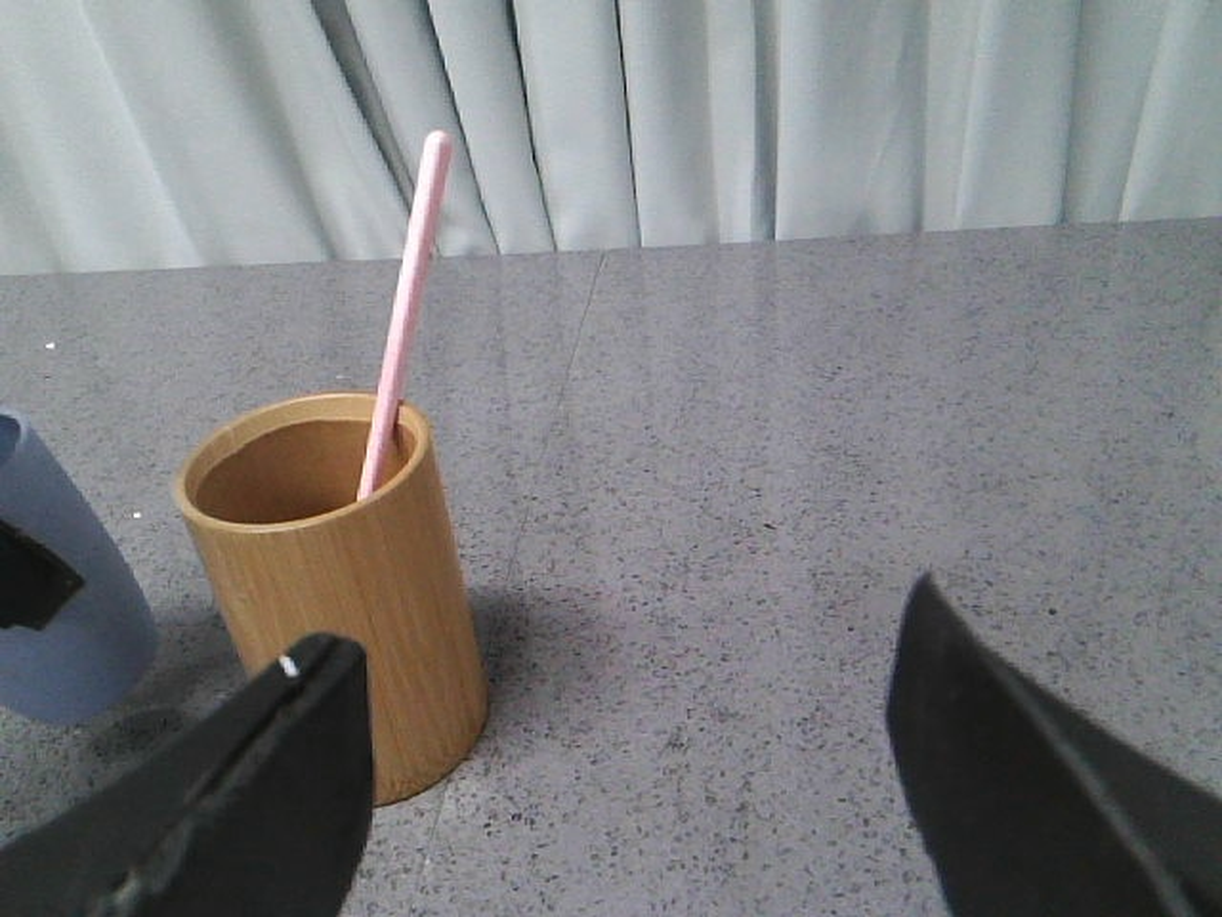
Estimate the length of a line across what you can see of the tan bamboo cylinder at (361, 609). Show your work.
True span ≈ 14.9 cm
Edge pixels: (279, 403), (430, 783)
Span in the image = √((430 - 279)² + (783 - 403)²) = 409 px
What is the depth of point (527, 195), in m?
0.754
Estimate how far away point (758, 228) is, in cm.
75.7
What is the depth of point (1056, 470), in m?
0.471
